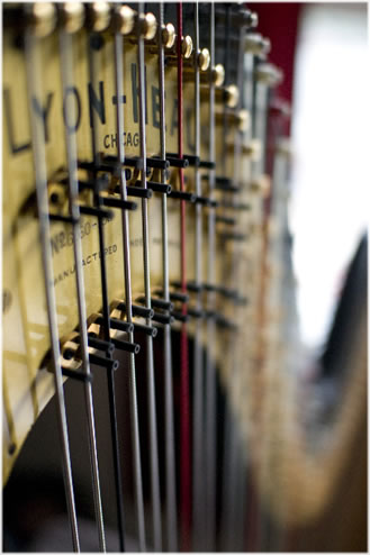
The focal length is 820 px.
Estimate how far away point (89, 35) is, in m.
0.307
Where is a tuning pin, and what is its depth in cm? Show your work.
Location: (235, 120)
Edge pixels: (216, 118), (250, 121)
Apparent size = √((250 - 216)² + (121 - 118)²) = 34 px
Actual size ≈ 1.8 cm
Distance = focal length × actual size / apparent size = 820 × 1.8 / 34 = 43.4 cm
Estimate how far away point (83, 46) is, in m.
0.308
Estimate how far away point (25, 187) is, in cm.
30.2
